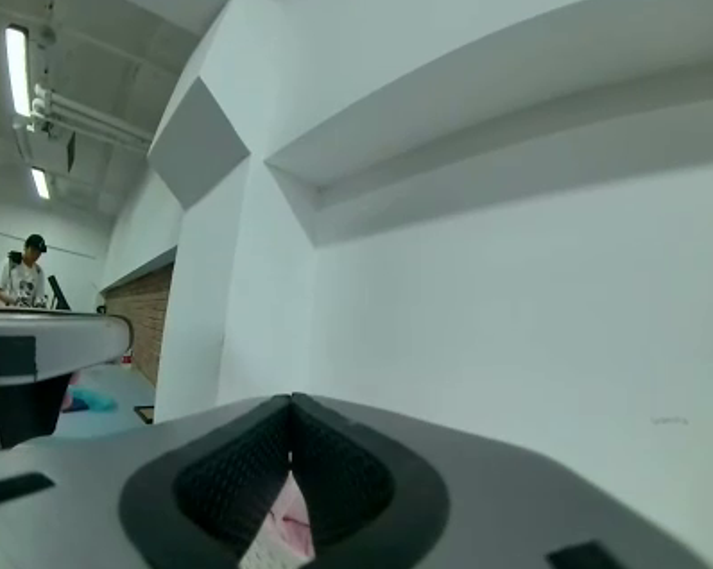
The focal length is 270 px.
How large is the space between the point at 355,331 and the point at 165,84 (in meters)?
2.678

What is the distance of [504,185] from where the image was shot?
15.00 inches

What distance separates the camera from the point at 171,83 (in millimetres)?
1617

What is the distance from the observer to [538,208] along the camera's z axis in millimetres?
351

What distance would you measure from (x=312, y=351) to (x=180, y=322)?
0.325m

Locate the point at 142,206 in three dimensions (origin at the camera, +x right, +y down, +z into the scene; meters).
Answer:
(-1.686, -0.624, 1.677)

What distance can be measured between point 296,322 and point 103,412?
2.793ft

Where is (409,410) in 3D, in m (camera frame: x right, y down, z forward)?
(0.085, 0.192, 0.407)

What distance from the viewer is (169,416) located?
504 mm

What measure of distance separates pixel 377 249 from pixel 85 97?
3243 mm

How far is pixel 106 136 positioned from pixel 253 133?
8.962 ft

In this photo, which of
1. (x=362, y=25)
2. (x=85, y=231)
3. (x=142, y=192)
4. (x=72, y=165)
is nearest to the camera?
(x=362, y=25)

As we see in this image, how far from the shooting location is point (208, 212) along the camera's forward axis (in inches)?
22.13

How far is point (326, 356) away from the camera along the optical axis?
51.7 cm

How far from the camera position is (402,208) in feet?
1.570

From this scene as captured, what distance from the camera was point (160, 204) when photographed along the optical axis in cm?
121.2

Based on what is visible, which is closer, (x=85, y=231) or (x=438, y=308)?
(x=438, y=308)

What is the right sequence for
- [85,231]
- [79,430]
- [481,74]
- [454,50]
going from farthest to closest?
[85,231], [79,430], [481,74], [454,50]

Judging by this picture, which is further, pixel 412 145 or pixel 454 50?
pixel 412 145

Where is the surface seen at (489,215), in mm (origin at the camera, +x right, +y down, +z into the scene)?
(199, -98, 390)

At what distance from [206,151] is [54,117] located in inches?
117.11

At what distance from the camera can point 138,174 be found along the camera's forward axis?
249.6 cm

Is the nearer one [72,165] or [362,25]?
[362,25]
